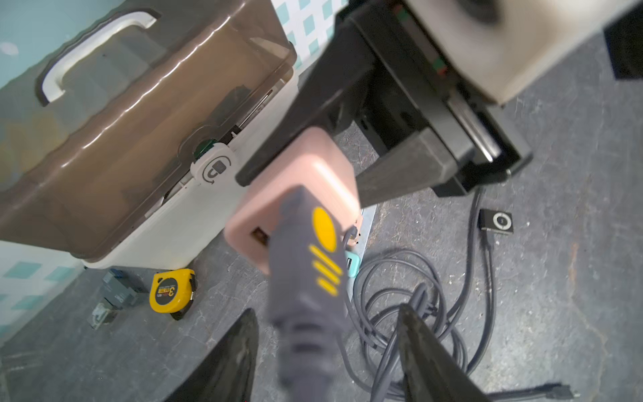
### Find the depth of the pink charger located at (x=250, y=215). Tell me briefly.
It's roughly 68mm from the lens.

### Can you tell how far the spot at pixel (x=147, y=297) is from the camera? Tell me briefly.
Close to 358mm.

### please estimate depth for the spot at pixel (x=385, y=339)
Tell me briefly.
Depth: 294mm.

